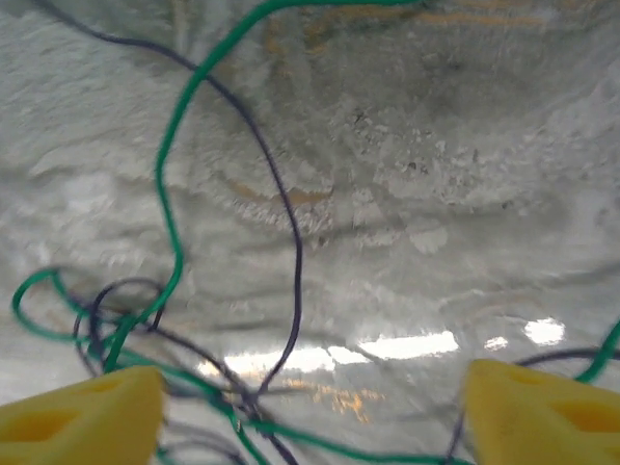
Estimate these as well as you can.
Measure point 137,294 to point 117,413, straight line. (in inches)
3.7 in
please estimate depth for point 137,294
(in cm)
16.1 cm
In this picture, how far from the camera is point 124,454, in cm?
7.4 cm
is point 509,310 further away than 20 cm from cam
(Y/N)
N
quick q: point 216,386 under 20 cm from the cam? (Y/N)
Y
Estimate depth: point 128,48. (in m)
0.136 m
